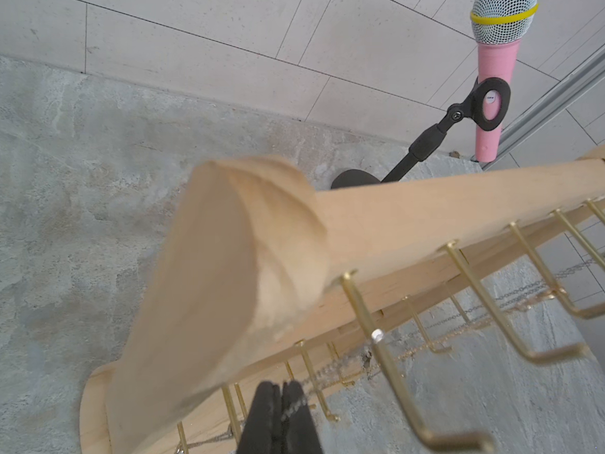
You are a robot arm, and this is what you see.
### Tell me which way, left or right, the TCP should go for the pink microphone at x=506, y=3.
right

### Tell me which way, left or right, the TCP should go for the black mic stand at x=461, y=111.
right

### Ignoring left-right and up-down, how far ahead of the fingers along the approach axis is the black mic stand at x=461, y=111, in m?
0.308 m

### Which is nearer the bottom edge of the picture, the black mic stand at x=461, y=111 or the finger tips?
the finger tips

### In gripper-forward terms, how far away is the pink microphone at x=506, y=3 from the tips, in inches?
10.4 in

